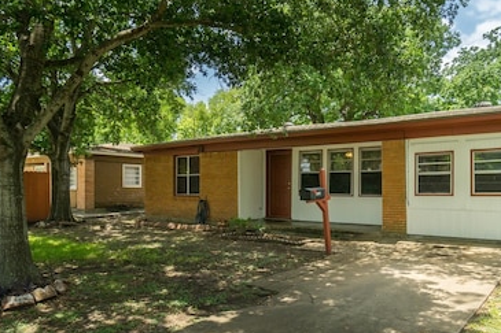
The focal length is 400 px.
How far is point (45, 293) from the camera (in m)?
5.25
